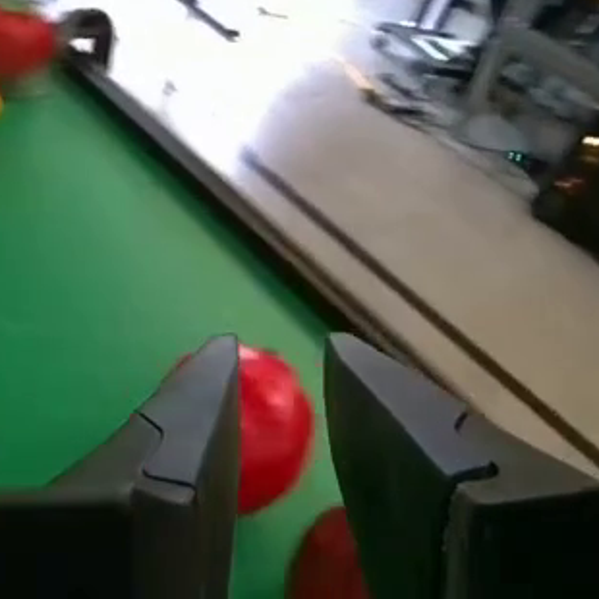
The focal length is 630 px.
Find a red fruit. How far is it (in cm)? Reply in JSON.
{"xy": [269, 424], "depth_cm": 24.2}
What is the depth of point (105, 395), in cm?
29.8
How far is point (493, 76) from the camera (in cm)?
309.4
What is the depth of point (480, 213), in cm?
257.1
